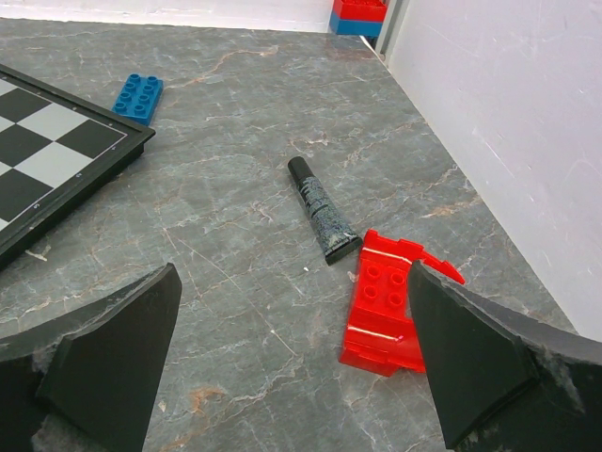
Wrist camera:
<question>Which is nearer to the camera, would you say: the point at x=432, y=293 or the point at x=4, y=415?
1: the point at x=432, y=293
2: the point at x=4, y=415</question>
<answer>2</answer>
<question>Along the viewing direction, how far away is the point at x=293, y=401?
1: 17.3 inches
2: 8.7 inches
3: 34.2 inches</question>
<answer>2</answer>
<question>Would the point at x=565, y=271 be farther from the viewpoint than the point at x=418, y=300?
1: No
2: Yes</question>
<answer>2</answer>
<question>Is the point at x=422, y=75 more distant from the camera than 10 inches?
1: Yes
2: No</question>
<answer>1</answer>
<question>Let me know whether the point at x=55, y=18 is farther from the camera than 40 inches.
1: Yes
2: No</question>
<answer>2</answer>
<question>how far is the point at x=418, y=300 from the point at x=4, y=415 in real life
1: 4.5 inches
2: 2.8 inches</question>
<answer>1</answer>
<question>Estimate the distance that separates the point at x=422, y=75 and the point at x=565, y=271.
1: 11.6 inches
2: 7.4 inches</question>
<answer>1</answer>
